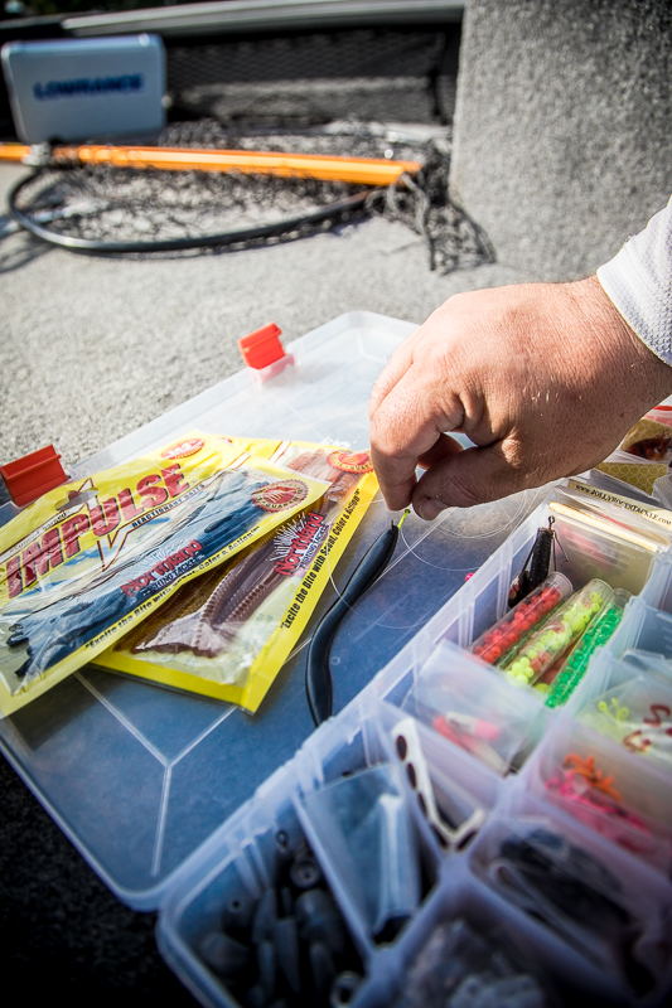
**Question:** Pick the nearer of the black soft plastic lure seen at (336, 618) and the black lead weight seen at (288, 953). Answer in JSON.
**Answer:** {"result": "black lead weight"}

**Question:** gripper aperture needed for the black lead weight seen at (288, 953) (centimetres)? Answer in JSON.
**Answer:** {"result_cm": 0.9}

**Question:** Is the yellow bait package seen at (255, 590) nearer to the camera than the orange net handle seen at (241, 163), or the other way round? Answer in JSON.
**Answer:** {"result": "yellow bait package"}

